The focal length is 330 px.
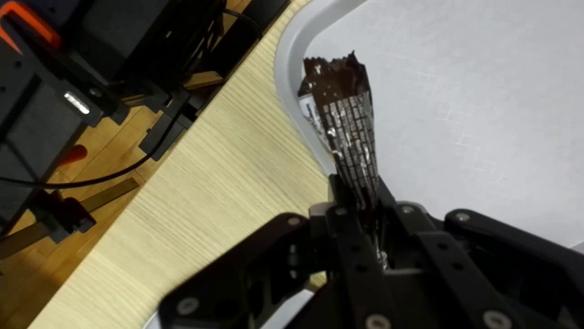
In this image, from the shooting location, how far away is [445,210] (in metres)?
0.287

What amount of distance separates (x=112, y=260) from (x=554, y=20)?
0.430m

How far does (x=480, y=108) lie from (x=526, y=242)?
0.187m

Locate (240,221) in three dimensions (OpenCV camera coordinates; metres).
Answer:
(-0.050, 0.057, 0.309)

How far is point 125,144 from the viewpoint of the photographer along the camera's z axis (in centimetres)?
109.2

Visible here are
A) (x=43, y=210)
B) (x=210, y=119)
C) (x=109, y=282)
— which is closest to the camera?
(x=210, y=119)

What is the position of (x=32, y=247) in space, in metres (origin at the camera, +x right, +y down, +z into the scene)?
(-0.966, 0.320, 1.224)

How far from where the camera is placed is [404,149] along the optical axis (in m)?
0.276

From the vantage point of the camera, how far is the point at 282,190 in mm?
298

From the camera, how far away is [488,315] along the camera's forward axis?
7.0 centimetres

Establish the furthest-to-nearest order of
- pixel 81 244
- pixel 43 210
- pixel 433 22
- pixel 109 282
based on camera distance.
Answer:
1. pixel 81 244
2. pixel 43 210
3. pixel 109 282
4. pixel 433 22

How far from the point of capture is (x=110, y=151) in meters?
1.102

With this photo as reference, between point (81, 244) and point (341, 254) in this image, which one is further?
point (81, 244)

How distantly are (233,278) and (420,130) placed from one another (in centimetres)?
22.2

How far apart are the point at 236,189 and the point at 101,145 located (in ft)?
3.260

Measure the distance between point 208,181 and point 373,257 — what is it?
0.233m

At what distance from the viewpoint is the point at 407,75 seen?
26.2 centimetres

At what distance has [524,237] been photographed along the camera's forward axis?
107 mm

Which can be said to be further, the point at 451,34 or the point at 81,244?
the point at 81,244

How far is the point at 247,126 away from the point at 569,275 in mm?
234

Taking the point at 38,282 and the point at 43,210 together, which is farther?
the point at 38,282

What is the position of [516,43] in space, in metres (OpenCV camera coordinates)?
(0.165, -0.087, 0.249)

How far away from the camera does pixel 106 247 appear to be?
1.073 feet
